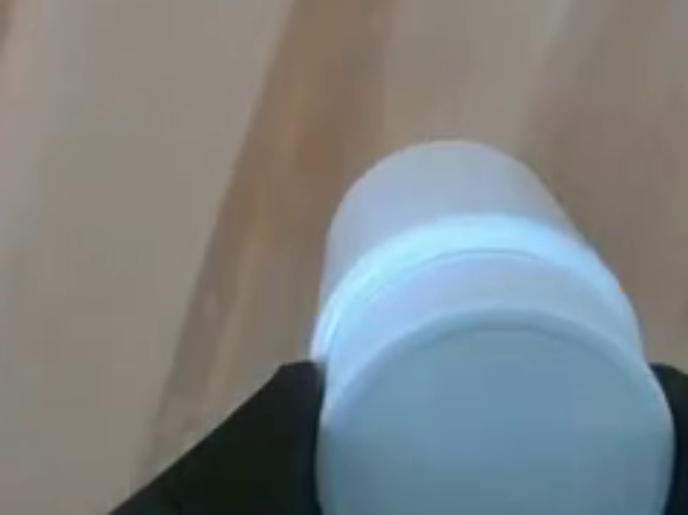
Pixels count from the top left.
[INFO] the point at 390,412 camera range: 9.9 cm.
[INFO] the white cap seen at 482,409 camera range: 9.9 cm.
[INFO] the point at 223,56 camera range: 17.3 cm.
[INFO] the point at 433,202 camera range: 13.1 cm.
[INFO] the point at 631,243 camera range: 18.2 cm.
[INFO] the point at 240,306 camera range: 18.8 cm.
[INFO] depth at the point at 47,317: 19.0 cm.
